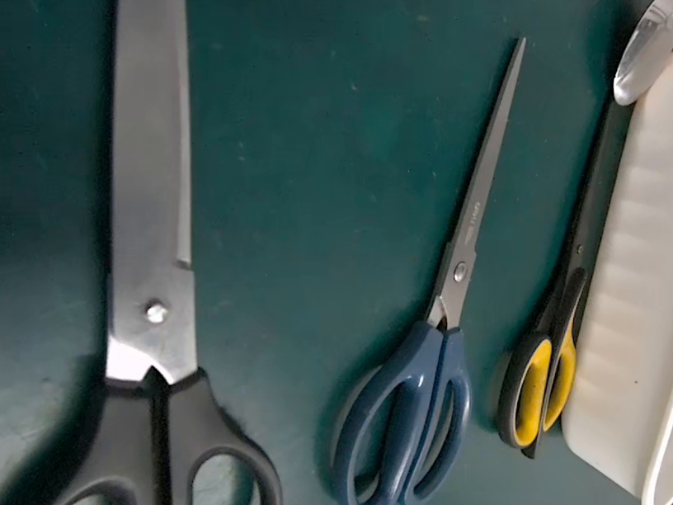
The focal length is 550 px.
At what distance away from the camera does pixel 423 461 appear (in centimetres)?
21.7

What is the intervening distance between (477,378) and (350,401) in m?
0.07

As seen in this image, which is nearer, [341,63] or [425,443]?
[341,63]

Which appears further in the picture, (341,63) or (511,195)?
(511,195)

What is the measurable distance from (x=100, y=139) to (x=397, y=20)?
0.08 metres

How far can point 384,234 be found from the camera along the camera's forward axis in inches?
6.91

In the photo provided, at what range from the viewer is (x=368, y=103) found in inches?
6.29

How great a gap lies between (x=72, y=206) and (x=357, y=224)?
71 millimetres

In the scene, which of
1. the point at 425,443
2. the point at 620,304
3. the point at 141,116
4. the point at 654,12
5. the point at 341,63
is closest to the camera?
the point at 141,116

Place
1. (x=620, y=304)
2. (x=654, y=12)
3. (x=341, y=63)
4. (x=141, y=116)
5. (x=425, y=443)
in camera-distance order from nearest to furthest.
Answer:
(x=141, y=116)
(x=341, y=63)
(x=425, y=443)
(x=654, y=12)
(x=620, y=304)

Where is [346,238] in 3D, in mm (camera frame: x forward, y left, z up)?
(167, -4, 3)

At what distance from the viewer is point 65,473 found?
0.13m

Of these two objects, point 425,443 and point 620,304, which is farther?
point 620,304

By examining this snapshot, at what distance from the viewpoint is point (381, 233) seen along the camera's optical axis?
17.5cm

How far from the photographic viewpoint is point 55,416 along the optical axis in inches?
5.25

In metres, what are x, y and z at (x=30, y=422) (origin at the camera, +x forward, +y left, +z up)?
(0.131, 0.060, -0.034)

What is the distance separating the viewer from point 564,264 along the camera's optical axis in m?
0.24

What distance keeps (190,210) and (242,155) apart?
17 mm

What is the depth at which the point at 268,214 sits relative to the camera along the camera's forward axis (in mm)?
151

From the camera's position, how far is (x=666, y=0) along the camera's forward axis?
22.1cm

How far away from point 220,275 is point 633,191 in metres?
0.20

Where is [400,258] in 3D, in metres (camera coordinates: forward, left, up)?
(0.182, -0.022, -0.002)

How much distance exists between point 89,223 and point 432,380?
4.43 inches
